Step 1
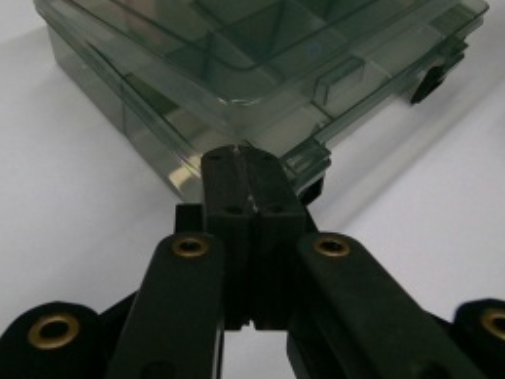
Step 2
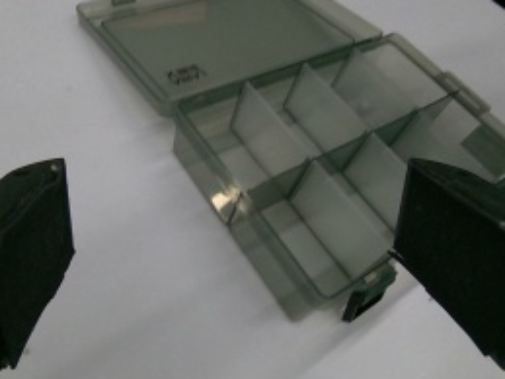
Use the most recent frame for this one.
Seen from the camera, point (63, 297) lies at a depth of 0.199 metres.
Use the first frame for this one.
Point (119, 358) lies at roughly 0.052 metres from the camera.
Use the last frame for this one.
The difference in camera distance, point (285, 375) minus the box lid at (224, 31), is -0.130 metres.
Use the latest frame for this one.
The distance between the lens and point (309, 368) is 0.215 metres.
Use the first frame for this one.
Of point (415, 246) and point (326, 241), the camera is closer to point (326, 241).
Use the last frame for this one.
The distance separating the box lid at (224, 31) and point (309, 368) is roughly 0.254 metres.
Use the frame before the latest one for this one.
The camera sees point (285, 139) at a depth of 0.165 metres.
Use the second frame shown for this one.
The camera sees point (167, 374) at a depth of 0.194 metres.
